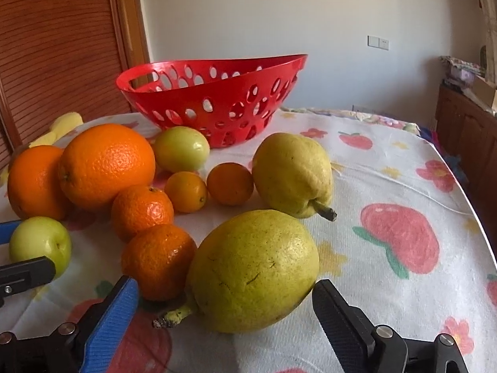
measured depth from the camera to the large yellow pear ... 9.5 centimeters
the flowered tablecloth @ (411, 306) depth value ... 11.2 centimeters
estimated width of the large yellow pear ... 5.1 centimeters
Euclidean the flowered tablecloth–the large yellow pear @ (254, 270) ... 11.2 centimeters
